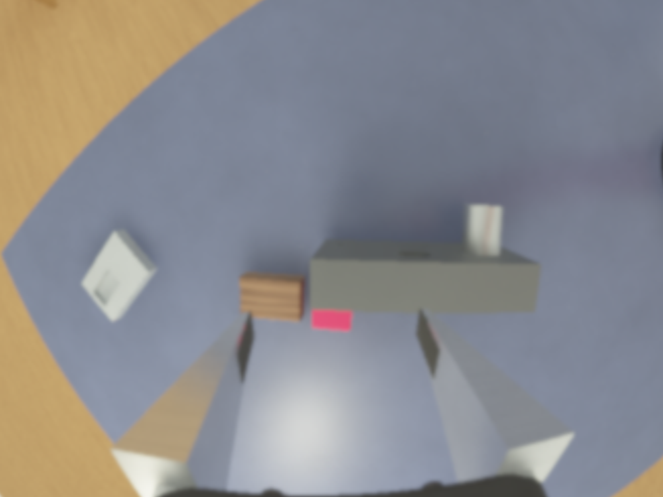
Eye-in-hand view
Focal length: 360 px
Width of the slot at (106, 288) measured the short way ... 2.0 centimeters
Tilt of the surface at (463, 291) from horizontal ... 0°
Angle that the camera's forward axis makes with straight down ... 10°
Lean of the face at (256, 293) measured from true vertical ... 90°
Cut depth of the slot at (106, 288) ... 0.8 centimeters
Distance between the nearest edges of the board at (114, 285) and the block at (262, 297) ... 9.0 centimeters
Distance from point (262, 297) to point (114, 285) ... 15.9 centimeters
